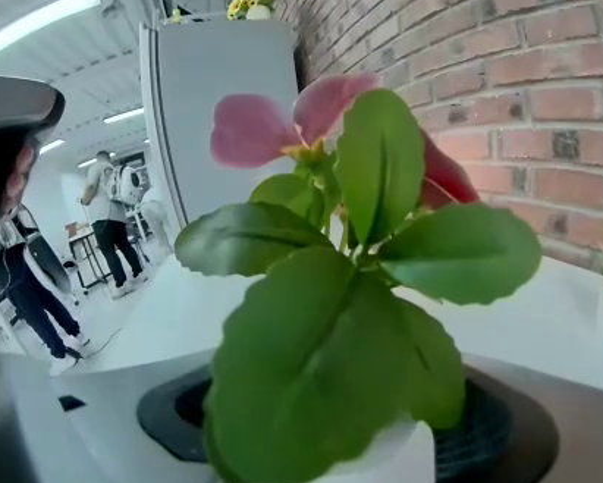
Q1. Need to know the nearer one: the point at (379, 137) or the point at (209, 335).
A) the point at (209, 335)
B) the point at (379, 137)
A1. B) the point at (379, 137)

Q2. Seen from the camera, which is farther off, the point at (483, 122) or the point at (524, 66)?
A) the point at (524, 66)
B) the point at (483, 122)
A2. B) the point at (483, 122)

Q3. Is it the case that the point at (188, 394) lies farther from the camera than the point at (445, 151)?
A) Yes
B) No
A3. B) No

